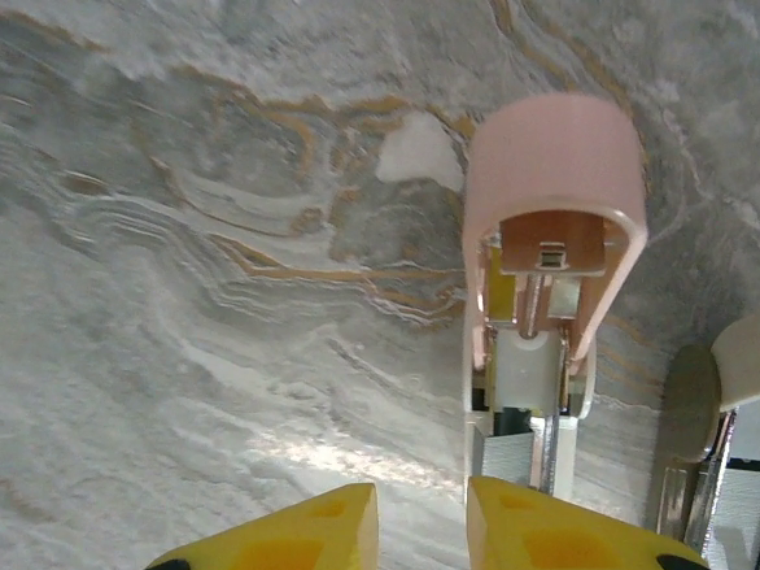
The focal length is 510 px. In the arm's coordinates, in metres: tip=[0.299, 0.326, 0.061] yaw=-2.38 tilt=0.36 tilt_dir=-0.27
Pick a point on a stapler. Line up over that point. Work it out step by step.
Stapler: pixel (554, 210)
Going straight down, the gripper lands at: (451, 423)
Offset right in the image ≈ 0.021 m
Offset up in the image ≈ 0.051 m
Image right, in the arm's axes = (cos(yaw), sin(yaw)) = (cos(-2.38), sin(-2.38)) = (-0.724, -0.690)
Image up, in the arm's axes = (-sin(yaw), cos(yaw)) = (0.690, -0.724)
Move = offset right × image right + offset up × image up = 0.021 × (-0.724, -0.690) + 0.051 × (0.690, -0.724) = (0.020, -0.051) m
Target = tip + move = (0.299, 0.326) + (0.020, -0.051) = (0.319, 0.275) m
Distance to move = √(0.020² + (-0.051)²) = 0.055 m
Lined up before moving (within 0.02 m)? 0.055 ≥ 0.02, so no
